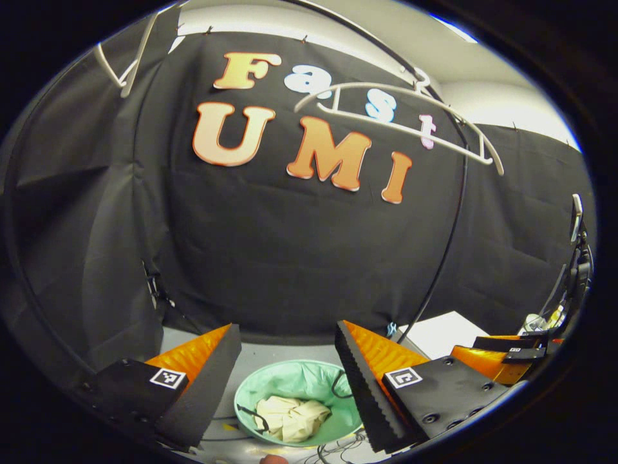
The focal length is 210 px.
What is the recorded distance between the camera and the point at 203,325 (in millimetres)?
942

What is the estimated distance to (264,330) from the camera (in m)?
1.04

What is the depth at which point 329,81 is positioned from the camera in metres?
0.71

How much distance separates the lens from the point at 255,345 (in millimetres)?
986

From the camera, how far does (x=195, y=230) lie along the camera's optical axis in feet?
2.65

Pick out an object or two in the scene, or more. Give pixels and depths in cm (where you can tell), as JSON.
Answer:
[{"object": "black rail", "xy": [360, 29]}, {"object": "white cabinet", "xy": [443, 332], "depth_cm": 66.8}, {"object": "round green laundry hamper", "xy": [262, 386]}, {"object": "cream garment", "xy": [290, 416]}, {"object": "bare white hanger", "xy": [411, 119]}]

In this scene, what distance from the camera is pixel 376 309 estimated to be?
3.823 ft

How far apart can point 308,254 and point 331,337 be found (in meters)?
0.67

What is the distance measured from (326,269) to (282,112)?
84.6 centimetres

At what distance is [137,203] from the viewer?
626 millimetres

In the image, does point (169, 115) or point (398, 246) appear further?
point (398, 246)

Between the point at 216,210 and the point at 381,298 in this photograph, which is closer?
the point at 216,210

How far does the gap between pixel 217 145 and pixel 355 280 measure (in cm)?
98.4

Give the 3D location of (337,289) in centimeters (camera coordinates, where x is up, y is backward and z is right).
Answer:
(-33.9, -104.2, 15.6)

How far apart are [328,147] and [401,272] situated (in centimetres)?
85.9

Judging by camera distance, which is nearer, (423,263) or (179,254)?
(179,254)

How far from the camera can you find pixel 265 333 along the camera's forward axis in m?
1.05

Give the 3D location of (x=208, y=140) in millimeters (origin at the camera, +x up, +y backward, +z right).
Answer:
(436, -698, -404)
